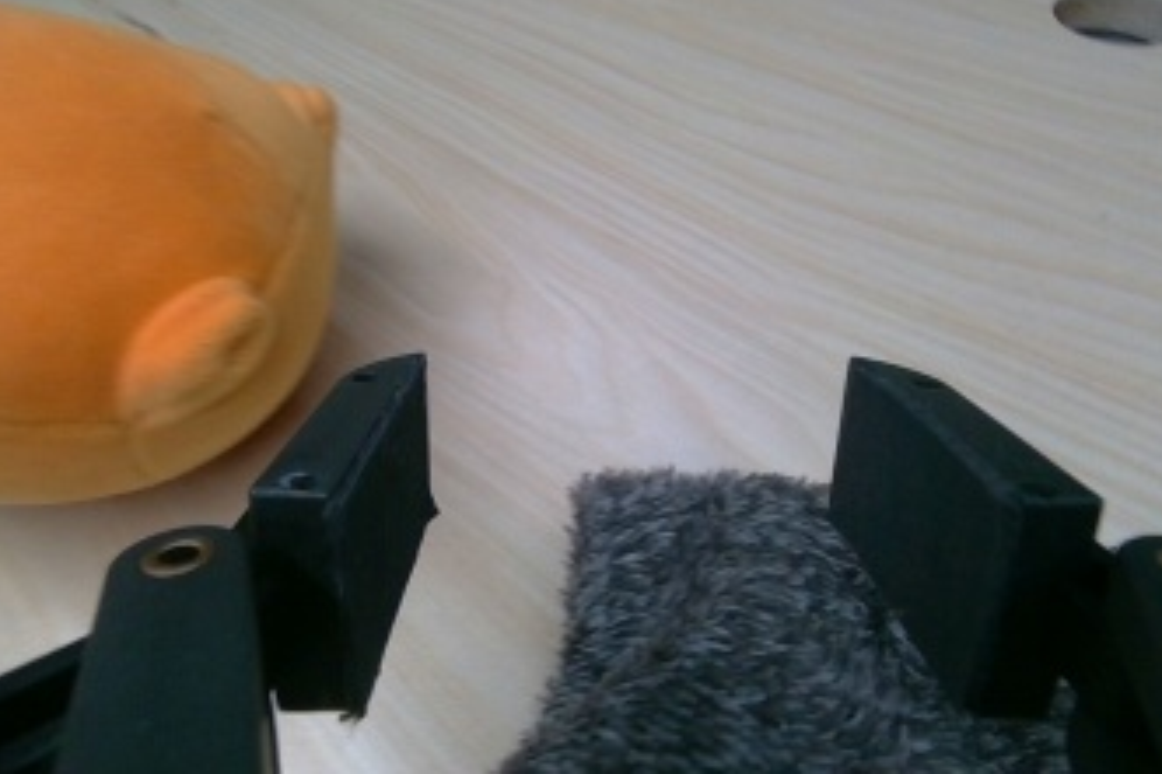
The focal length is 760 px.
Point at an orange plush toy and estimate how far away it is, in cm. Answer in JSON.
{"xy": [78, 183], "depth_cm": 14.0}
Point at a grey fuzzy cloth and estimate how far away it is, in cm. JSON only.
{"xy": [743, 667], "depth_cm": 13.0}
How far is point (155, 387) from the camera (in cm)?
14.2
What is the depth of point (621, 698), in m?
0.128
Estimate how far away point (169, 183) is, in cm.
14.7
